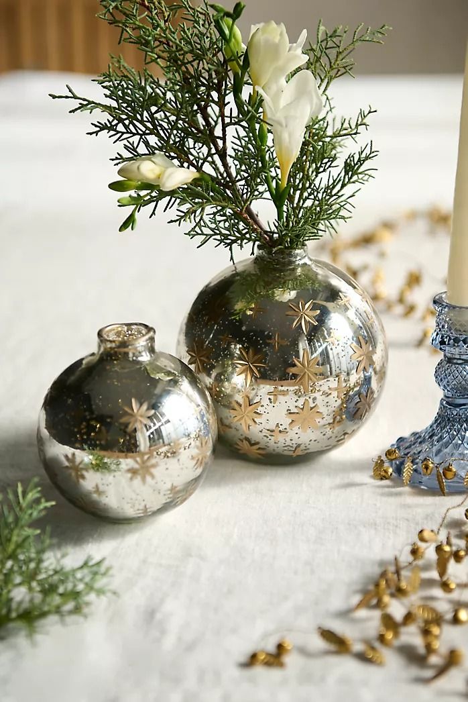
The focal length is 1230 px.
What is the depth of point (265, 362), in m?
0.626
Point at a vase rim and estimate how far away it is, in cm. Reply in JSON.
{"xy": [126, 337], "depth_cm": 59.2}
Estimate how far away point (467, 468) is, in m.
0.641
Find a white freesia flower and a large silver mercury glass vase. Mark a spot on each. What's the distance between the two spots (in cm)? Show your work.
White freesia flower: at (291, 115), depth ≈ 58.4 cm
Large silver mercury glass vase: at (285, 354), depth ≈ 62.5 cm
Difference in the image plane ≈ 11.4 cm
Depth difference = 62.5 - 58.4 = 4.1 cm
Straight-line distance = √(difference in the image plane² + depth difference²) = √(11.4² + 4.1²) = 12.1 cm
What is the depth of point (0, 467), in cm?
67.2
